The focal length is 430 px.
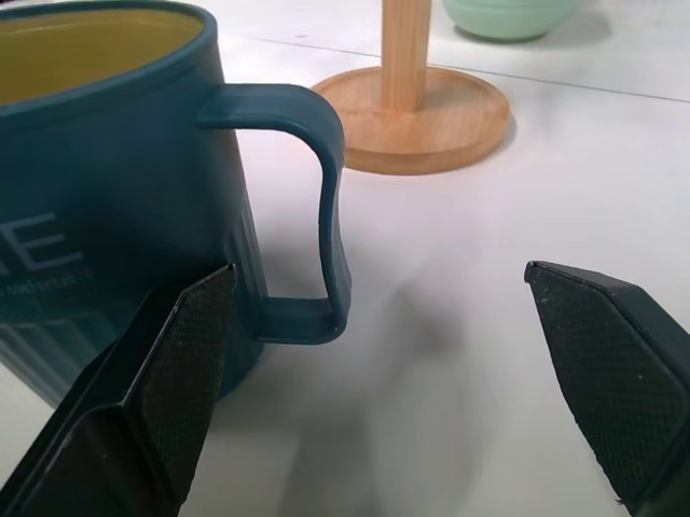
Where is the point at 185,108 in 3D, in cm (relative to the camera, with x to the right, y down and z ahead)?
(-2.8, -2.8, 7.8)

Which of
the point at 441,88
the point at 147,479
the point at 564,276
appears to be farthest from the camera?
the point at 441,88

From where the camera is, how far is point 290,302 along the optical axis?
0.127 meters

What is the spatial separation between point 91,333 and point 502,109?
0.240 m

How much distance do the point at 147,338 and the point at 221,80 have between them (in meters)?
0.053

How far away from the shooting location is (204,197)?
3.48 inches

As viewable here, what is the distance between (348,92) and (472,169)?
0.336 ft

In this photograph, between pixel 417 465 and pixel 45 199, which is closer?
pixel 45 199

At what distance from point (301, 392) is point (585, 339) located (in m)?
0.081

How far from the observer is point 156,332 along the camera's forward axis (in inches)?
2.53

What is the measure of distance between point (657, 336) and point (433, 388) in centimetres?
7.3

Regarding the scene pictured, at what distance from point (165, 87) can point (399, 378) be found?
0.332 feet

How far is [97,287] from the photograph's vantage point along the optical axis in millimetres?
80

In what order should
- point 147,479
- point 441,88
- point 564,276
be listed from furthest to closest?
point 441,88
point 564,276
point 147,479

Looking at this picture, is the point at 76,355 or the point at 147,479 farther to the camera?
the point at 76,355

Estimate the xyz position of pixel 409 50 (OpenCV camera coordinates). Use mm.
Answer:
(38, -113, 230)

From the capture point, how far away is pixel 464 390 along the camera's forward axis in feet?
0.417

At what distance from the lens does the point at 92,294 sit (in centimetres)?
8.1

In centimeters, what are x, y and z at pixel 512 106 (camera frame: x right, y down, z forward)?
(11.2, -9.8, 27.3)

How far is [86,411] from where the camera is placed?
0.176ft

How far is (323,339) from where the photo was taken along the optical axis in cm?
11.9

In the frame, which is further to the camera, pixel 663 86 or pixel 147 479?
pixel 663 86

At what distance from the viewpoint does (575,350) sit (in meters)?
0.081
